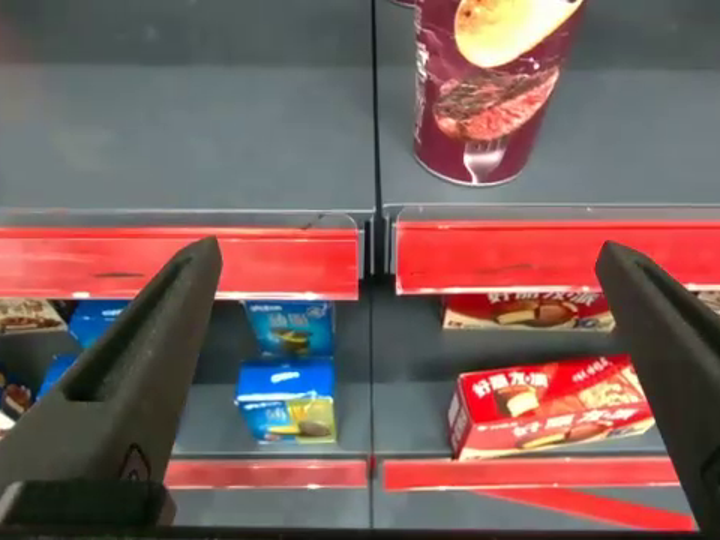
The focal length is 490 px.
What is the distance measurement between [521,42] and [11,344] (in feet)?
2.38

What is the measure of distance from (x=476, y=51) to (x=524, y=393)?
37.0 cm

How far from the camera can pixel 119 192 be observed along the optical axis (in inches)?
10.25

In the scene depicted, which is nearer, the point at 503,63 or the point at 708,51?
the point at 503,63

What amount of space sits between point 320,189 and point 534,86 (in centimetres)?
11.4

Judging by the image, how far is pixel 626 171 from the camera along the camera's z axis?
0.26 m

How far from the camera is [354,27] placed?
359 millimetres

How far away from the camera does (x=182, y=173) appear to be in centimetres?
26.8

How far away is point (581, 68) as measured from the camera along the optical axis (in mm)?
318

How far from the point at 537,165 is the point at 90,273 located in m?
0.24

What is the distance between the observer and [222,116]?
298 millimetres

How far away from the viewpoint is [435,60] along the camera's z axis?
21.5 cm

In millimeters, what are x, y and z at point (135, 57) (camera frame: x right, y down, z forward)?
(-154, -146, 342)

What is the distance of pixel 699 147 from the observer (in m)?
0.27

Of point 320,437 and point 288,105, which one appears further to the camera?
point 320,437

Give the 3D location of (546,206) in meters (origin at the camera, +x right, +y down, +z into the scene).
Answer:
(0.095, -0.032, 0.246)

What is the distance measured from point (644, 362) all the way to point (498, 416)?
1.305ft

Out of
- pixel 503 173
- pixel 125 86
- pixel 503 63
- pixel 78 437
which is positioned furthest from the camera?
pixel 125 86

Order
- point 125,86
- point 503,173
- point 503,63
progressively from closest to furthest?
point 503,63, point 503,173, point 125,86

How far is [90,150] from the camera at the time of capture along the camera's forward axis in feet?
0.93

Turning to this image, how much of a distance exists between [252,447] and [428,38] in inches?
19.23

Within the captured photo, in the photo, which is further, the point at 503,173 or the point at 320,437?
the point at 320,437

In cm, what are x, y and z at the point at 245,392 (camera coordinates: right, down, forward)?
(-11.0, 11.8, 47.8)
